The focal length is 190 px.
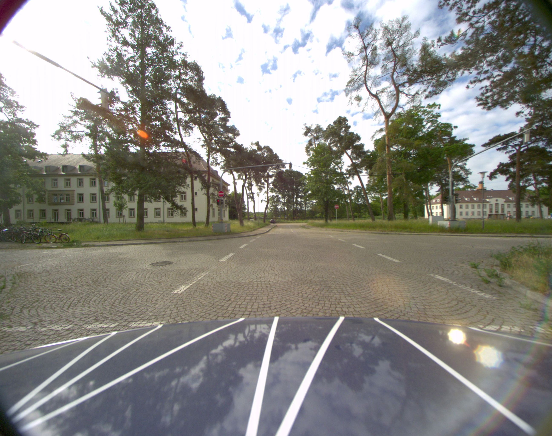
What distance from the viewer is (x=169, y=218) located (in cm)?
4298

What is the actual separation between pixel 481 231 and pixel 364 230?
9527 millimetres

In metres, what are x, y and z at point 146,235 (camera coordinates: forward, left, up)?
(16.68, 11.22, -1.30)

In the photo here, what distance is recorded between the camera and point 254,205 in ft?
179

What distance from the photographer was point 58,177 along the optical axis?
144 ft

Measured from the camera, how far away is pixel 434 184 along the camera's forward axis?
6050 centimetres

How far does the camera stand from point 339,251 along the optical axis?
9189 millimetres

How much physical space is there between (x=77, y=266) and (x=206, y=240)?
25.7 ft

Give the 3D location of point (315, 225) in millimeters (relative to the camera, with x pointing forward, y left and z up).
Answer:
(35131, -6903, -952)

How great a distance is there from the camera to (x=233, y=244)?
12.5 metres

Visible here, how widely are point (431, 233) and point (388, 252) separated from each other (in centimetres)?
1292

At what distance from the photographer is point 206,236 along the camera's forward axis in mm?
16707

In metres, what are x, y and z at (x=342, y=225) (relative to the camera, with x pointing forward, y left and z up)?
(25.96, -8.79, -0.76)

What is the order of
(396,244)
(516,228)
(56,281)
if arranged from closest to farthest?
1. (56,281)
2. (396,244)
3. (516,228)

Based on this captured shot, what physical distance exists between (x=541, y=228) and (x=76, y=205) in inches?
2874

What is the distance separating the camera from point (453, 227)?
58.5 feet

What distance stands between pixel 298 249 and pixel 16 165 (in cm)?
2676

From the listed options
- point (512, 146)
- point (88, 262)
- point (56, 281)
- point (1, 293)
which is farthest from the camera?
point (512, 146)

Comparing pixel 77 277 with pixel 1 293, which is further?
pixel 77 277

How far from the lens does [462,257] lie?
7770 millimetres

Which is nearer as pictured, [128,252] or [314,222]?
[128,252]

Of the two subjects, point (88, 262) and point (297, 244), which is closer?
point (88, 262)

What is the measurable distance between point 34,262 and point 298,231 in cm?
1906
